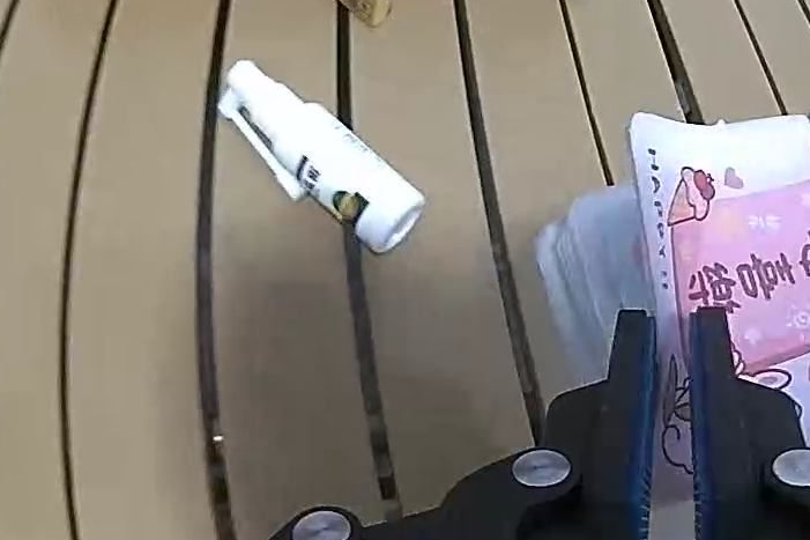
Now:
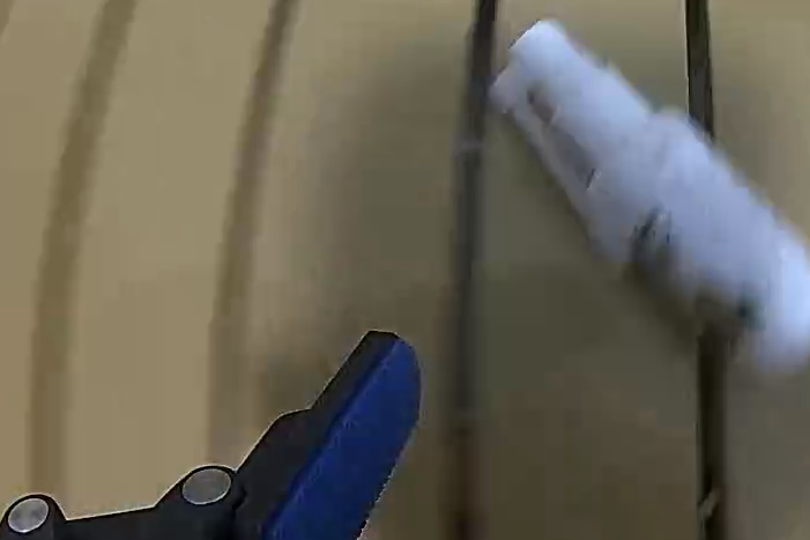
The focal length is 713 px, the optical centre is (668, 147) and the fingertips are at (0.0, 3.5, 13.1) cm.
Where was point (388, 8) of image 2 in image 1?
[157, 66]
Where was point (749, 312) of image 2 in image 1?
[362, 202]
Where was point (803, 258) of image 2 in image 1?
[395, 176]
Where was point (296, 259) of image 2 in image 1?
[106, 218]
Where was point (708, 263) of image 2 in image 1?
[338, 179]
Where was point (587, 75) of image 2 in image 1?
[269, 89]
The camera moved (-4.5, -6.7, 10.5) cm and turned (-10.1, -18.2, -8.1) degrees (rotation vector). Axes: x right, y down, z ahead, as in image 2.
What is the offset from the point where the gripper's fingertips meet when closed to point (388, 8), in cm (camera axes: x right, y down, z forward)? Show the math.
Match in image 1: (157, 66)
Lens distortion: too large to triangulate
Depth ~ 17.6 cm
Right of the camera ~ -7.4 cm
Down from the camera ~ -3.7 cm
From the fingertips = (right, down, depth) - fingertips = (-7.4, -3.7, 17.6) - (0.0, 3.5, 13.1) = (-7.4, -7.2, 4.5) cm
Is that point where the fingertips would close? no
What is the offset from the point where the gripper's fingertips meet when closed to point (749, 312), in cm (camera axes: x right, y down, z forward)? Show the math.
Match in image 1: (362, 202)
Lens distortion: significant, but it mostly cancels in the depth
With the camera's turn undone = (362, 202) rotated by (10.1, 18.2, 8.1) degrees = (608, 51)
Disparity in y = 51 - 312 = -261 px
Pixels from centre = 51 - 147 = -96 px
Depth = (focal length * move down - pixels from centre * move ahead) / disparity = (713 * (-6.7) - (-96) * 10.5) / (-261) = (-4777.1 - (-1008)) / (-261) = -3769.1 / (-261) = 14.4 cm
Right of the camera = (x - centre x) * depth / focal length = (749 - 668) * 14.4 / 713 = 1.6 cm
Down from the camera = (y - centre y) * depth / focal length = (312 - 147) * 14.4 / 713 = 3.3 cm
From the fingertips = (right, down, depth) - fingertips = (1.6, 3.3, 14.4) - (0.0, 3.5, 13.1) = (1.6, -0.2, 1.3) cm
Is that point where the fingertips would close? maybe
